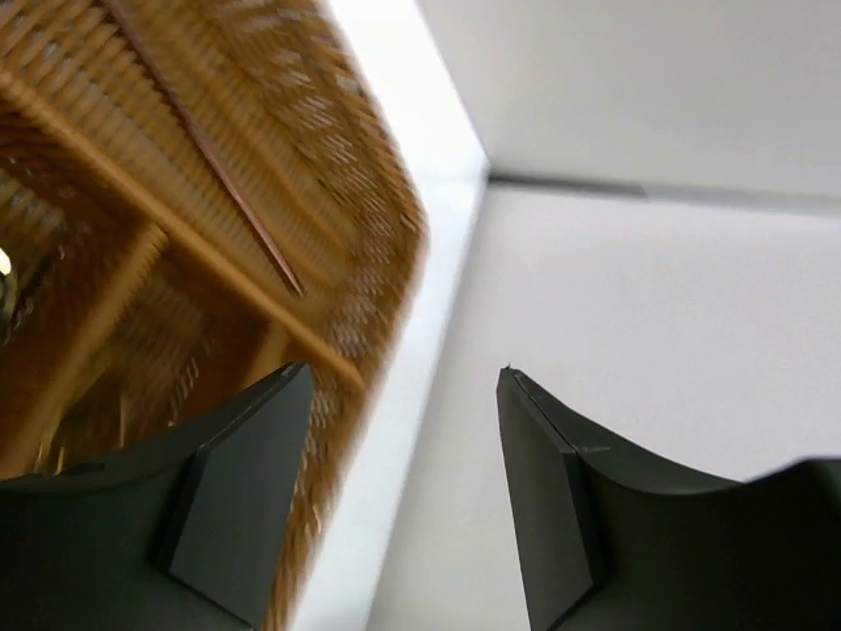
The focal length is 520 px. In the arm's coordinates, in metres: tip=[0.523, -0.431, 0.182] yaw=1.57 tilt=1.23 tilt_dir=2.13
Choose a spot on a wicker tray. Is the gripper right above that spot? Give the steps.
Wicker tray: at (212, 217)
Where the gripper would land: (63, 308)
Error right in the picture ≈ 0.084 m
Error up in the picture ≈ 0.024 m
Picture right, in the arm's axes = (cos(yaw), sin(yaw)) = (cos(1.57), sin(1.57)) = (0.001, 1.000)
Picture up, in the arm's axes = (-sin(yaw), cos(yaw)) = (-1.000, 0.001)
Move = error right * picture right + error up * picture up = 0.084 * (0.001, 1.000) + 0.024 * (-1.000, 0.001) = (-0.024, 0.084) m
Goal = tip + move = (0.523, -0.431) + (-0.024, 0.084) = (0.499, -0.347) m
Length of the move = sqrt((-0.024)^2 + 0.084^2) = 0.087 m
Lined up (within 0.02 m)? 0.087 >= 0.02, so no
